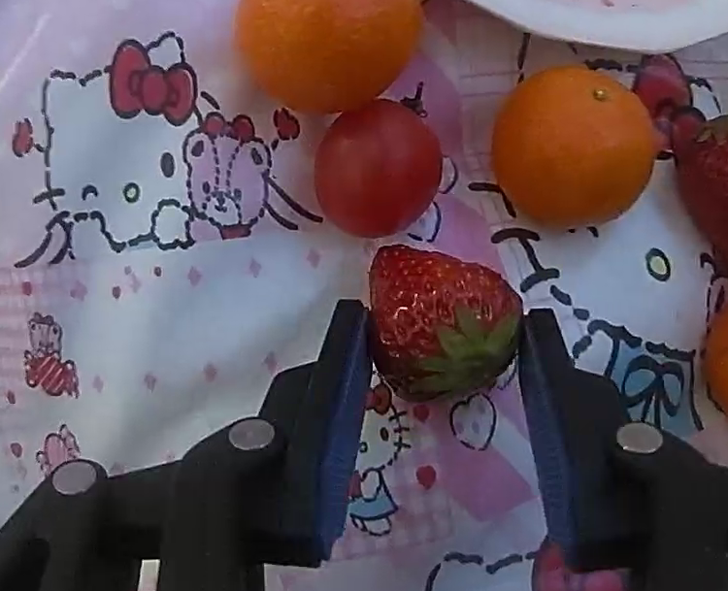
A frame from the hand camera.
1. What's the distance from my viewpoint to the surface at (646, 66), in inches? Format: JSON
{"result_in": 6}
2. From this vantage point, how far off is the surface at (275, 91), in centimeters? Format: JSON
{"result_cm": 13}
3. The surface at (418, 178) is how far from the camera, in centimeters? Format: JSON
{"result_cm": 14}
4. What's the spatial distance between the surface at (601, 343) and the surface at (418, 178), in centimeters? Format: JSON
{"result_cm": 6}
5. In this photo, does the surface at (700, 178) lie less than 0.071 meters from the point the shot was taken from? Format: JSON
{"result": false}
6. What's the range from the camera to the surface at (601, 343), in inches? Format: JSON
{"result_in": 6}
